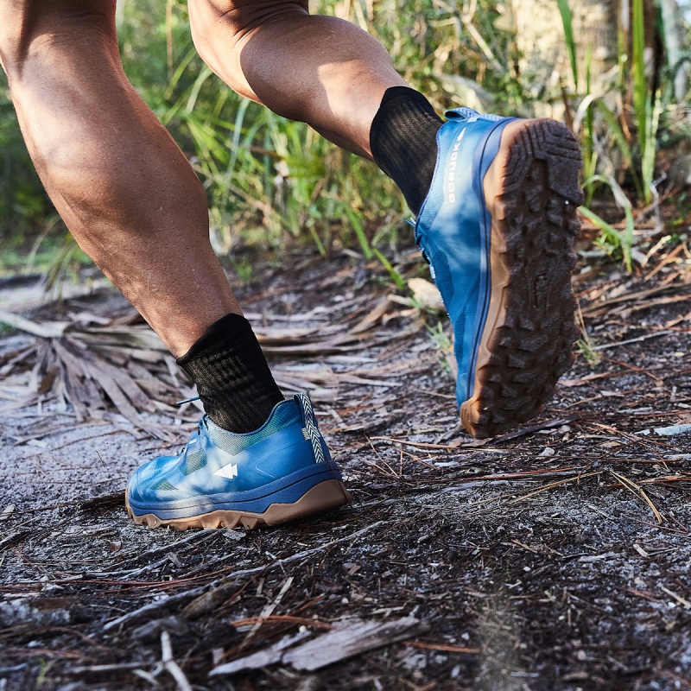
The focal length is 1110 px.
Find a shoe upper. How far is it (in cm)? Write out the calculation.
Position in the image: (461, 230)
Opposite edges: (459, 403), (464, 108)
Apparent size = √((464 − 459)² + (403 − 108)²) = 295 px
Real size ≈ 27.0 cm
Distance = focal length × real size ÷ apparent size = 1110 × 27.0 ÷ 295 = 101.6 cm
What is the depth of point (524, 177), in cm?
98.2
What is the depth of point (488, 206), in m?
0.99
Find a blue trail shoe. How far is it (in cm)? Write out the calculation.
Position in the image: (503, 261)
Opposite edges: (501, 118), (506, 429)
Apparent size = √((506 − 501)² + (429 − 118)²) = 311 px
Real size ≈ 28.4 cm
Distance = focal length × real size ÷ apparent size = 1110 × 28.4 ÷ 311 = 101.4 cm
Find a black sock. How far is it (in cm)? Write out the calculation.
Position in the image: (406, 142)
Opposite edges: (399, 86), (415, 213)
Apparent size = √((415 − 399)² + (213 − 86)²) = 128 px
Real size ≈ 12.0 cm
Distance = focal length × real size ÷ apparent size = 1110 × 12.0 ÷ 128 = 104.1 cm
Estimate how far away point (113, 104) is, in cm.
102.8
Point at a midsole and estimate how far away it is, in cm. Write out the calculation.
Position in the image: (240, 498)
Opposite edges: (136, 514), (339, 478)
Apparent size = √((339 − 136)² + (514 − 478)²) = 206 px
Real size ≈ 20.2 cm
Distance = focal length × real size ÷ apparent size = 1110 × 20.2 ÷ 206 = 108.8 cm
